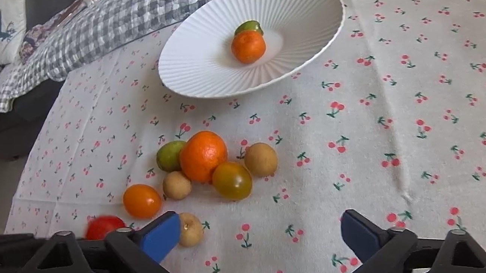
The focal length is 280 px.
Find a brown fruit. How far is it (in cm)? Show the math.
Location: (191, 228)
Opposite edges: (191, 214), (191, 247)
Apparent size = 247 - 214 = 33 px
Physical size ≈ 2.6 cm
Depth = focal length × physical size / apparent size = 280 × 2.6 / 33 = 22.1 cm
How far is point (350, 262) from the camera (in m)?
0.167
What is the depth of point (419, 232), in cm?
16.2
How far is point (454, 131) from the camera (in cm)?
18.7
